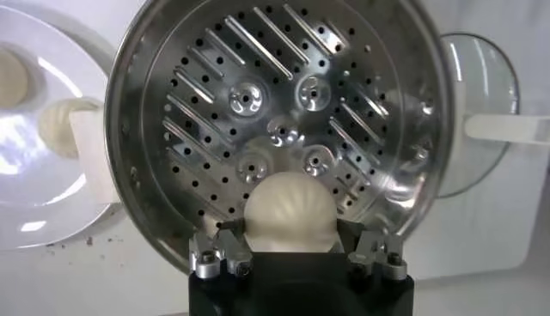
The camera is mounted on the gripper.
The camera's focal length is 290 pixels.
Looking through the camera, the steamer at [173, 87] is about 27.7 cm away.
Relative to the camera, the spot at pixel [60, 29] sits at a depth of 37.1 cm.
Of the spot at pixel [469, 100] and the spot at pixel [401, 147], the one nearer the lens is the spot at pixel [401, 147].
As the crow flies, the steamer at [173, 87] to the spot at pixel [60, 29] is 22.9 cm.
